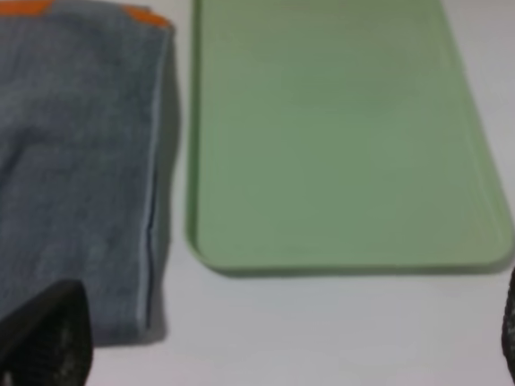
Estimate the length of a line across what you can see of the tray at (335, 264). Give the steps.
Actual size ≈ 26.8 cm
Edge pixels: (193, 115), (478, 115)
Apparent size = 478 - 193 = 285 px
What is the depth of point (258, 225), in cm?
44.1
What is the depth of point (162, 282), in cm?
41.0
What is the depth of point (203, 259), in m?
0.416
